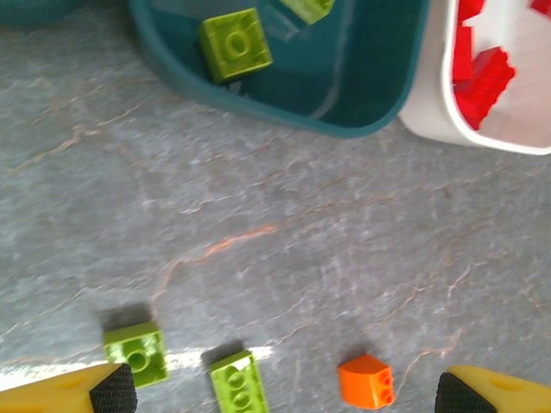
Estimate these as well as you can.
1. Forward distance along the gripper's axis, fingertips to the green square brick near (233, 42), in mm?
The green square brick near (233, 42): 182 millimeters.
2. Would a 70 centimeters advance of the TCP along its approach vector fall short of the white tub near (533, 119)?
no
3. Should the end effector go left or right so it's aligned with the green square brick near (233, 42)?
From what I can see, left.
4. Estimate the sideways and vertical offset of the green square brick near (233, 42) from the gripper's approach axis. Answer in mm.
It's 31 millimeters left and 77 millimeters up in the gripper's frame.
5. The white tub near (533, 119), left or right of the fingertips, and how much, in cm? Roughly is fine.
From here, 22 centimeters right.
